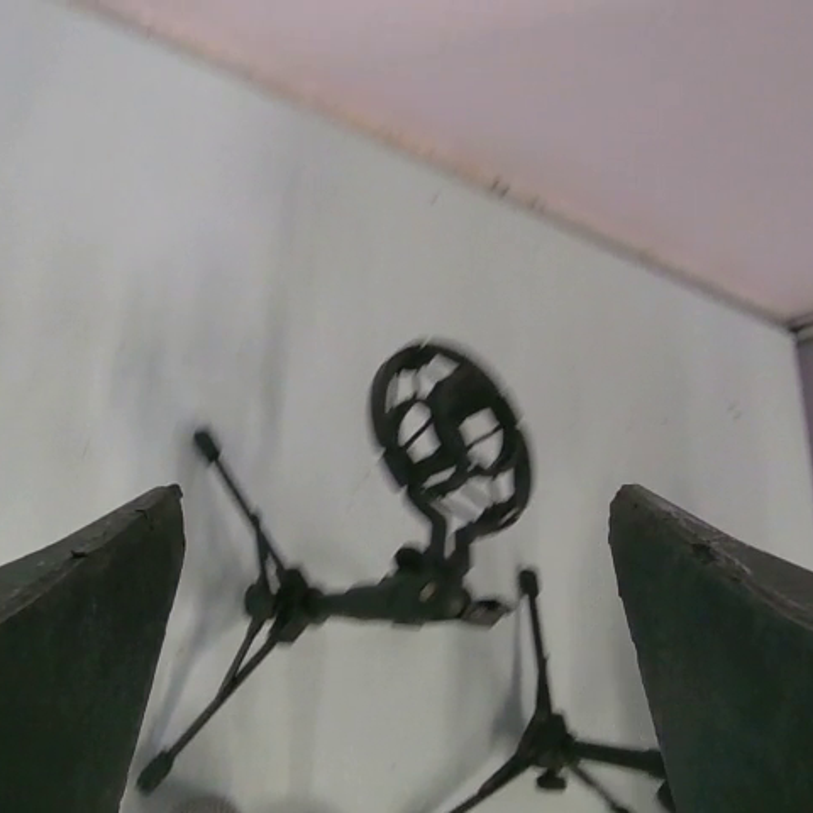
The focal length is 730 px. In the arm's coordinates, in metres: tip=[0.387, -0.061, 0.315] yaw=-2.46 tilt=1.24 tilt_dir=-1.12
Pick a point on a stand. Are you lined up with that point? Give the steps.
Stand: pixel (549, 752)
Going straight down, the gripper lands at: (90, 587)
Gap right in the image ~ 0.316 m
Gap up in the image ~ -0.106 m
Image right, in the arm's axes = (cos(yaw), sin(yaw)) = (cos(-2.46), sin(-2.46)) = (-0.777, -0.630)
Image up, in the arm's axes = (-sin(yaw), cos(yaw)) = (0.630, -0.777)
Move = gap right * image right + gap up * image up = 0.316 * (-0.777, -0.630) + (-0.106) * (0.630, -0.777) = (-0.312, -0.117) m
Target = tip + move = (0.387, -0.061) + (-0.312, -0.117) = (0.075, -0.178) m
Length of the move = sqrt((-0.312)**2 + (-0.117)**2) = 0.333 m
Lined up (within 0.02 m)? 0.333 >= 0.02, so no
